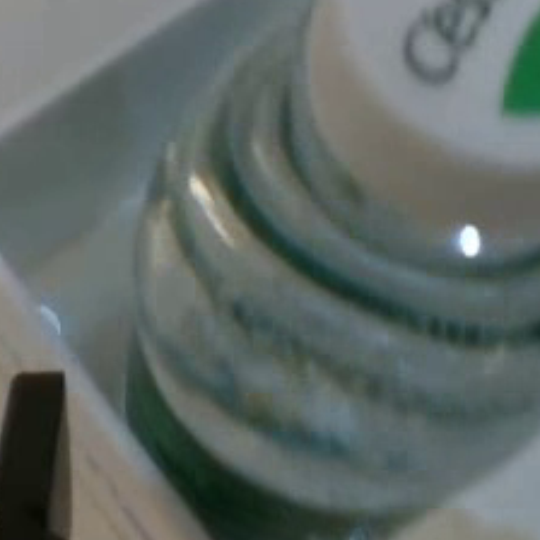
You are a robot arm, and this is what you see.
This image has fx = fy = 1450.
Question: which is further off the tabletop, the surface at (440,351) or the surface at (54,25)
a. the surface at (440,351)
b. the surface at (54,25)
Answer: a

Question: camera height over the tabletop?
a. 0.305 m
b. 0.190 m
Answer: a

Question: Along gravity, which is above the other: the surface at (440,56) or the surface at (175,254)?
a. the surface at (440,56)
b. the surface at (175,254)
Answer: a

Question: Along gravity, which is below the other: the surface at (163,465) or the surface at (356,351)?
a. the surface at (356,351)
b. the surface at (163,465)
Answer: b

